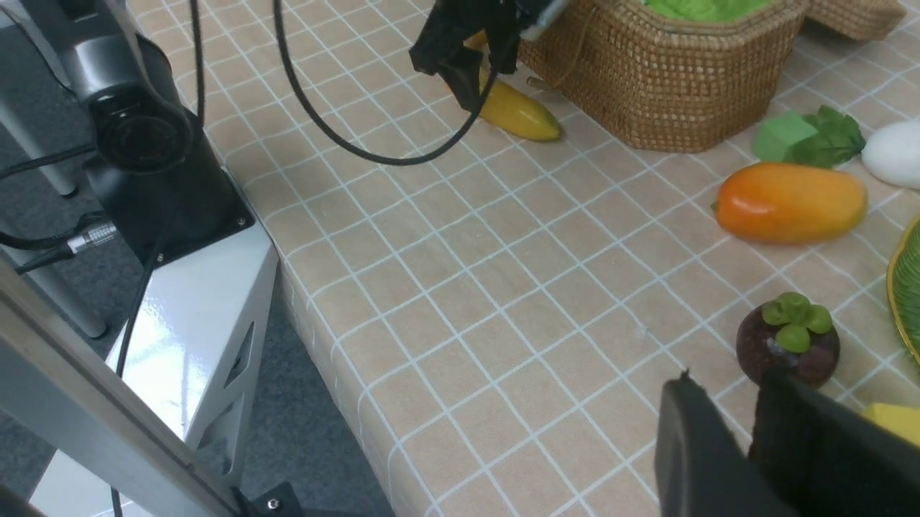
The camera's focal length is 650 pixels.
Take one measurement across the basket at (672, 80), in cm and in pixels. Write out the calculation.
True size ≈ 22.1 cm
Opposite edges: (541, 76), (780, 76)
Size in the image = 780 - 541 = 239 px
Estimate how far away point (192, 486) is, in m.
0.440
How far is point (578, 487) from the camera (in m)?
0.425
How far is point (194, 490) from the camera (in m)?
0.440
